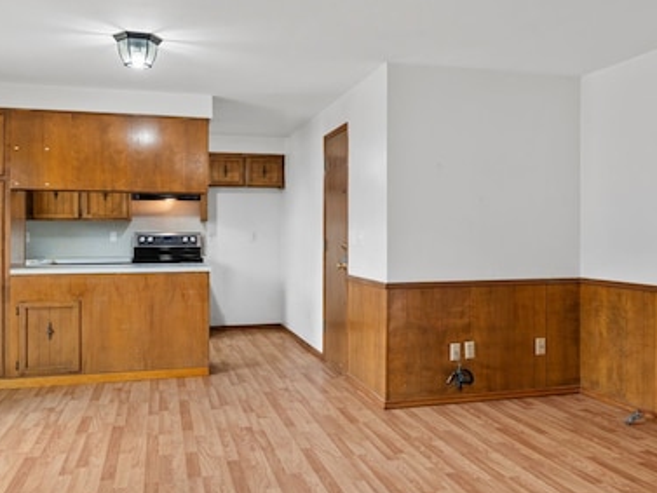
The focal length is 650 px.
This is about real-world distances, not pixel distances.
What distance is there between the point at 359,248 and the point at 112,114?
240 centimetres

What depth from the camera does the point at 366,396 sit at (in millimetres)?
4856

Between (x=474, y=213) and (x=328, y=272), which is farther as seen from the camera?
(x=328, y=272)

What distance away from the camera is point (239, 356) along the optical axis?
6.58m

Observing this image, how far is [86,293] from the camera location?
218 inches

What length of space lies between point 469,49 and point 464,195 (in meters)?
1.05

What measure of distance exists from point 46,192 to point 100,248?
88 centimetres

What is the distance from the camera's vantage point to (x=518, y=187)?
4.81 m

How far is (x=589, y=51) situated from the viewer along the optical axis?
4.19 m

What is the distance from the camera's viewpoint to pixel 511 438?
384 centimetres

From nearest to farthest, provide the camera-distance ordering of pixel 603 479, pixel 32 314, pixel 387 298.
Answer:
1. pixel 603 479
2. pixel 387 298
3. pixel 32 314

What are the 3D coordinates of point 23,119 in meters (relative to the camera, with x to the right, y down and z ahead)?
(-2.46, -1.03, 5.50)

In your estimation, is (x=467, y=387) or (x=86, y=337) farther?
(x=86, y=337)

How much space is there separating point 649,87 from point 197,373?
419 centimetres

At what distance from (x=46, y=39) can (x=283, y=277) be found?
470cm

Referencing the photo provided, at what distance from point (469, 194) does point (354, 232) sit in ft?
3.46

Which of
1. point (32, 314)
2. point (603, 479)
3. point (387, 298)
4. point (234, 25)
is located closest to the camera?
point (603, 479)

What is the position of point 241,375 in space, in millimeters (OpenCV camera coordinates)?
(-742, 1114, 5728)

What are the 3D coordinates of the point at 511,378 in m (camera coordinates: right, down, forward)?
(1.36, 0.98, 4.76)

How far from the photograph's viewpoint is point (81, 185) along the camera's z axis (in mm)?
5622

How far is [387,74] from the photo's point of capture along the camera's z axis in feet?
15.0

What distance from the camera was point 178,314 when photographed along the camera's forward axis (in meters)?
5.70

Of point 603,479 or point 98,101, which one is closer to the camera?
point 603,479
